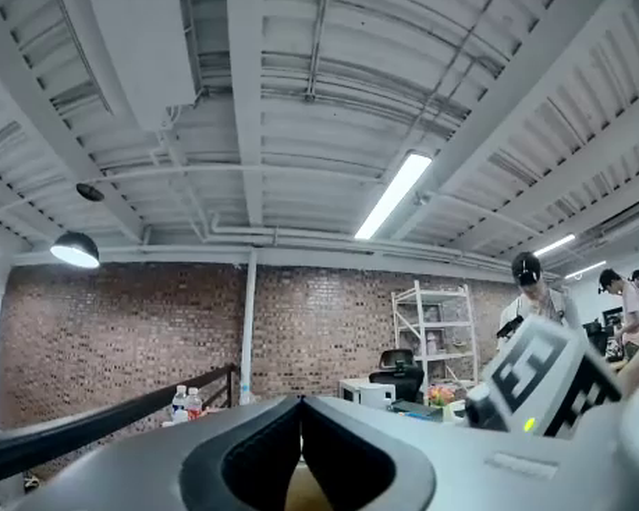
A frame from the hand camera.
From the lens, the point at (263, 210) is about 2.9 meters away.
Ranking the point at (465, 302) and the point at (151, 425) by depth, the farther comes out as the point at (465, 302).
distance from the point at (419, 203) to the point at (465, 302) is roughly 2.6 meters
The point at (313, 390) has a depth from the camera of 2.4 meters.
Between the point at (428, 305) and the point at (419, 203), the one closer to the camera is the point at (419, 203).
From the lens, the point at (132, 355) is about 2.0 meters away.
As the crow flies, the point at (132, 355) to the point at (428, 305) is 4.5 meters.
